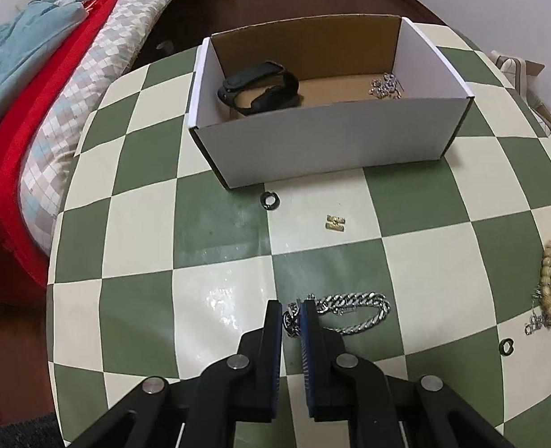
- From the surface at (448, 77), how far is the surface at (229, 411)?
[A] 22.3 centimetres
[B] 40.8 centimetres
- A
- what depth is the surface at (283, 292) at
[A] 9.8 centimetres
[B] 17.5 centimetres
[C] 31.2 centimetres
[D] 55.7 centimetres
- B
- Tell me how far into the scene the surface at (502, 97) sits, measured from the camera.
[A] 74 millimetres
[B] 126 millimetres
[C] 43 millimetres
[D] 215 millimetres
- D
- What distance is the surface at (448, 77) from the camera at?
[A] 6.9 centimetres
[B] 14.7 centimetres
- B
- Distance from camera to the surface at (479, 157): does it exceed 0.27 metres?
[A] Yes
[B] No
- B
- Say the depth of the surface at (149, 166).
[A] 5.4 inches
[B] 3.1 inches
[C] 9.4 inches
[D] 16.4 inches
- C
